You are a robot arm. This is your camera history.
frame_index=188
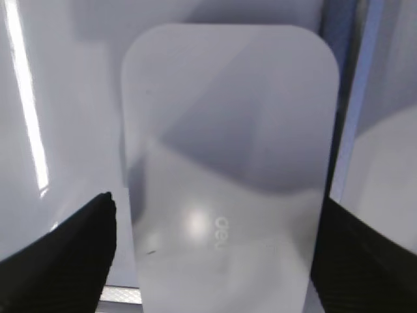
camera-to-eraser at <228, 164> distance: 9.5 centimeters.
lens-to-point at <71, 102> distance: 12.5 centimeters.
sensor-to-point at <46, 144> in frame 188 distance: 13.5 centimeters.
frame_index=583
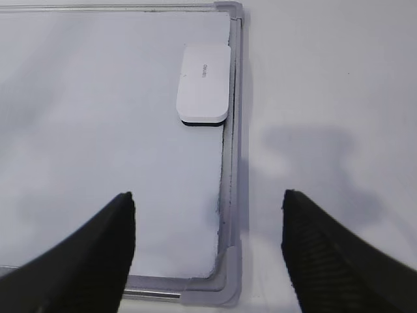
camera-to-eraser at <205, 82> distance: 38.8 centimeters.
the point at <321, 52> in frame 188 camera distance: 8.4 centimeters.
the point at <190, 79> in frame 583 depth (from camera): 39.3 centimeters.
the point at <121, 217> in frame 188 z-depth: 14.7 centimeters.
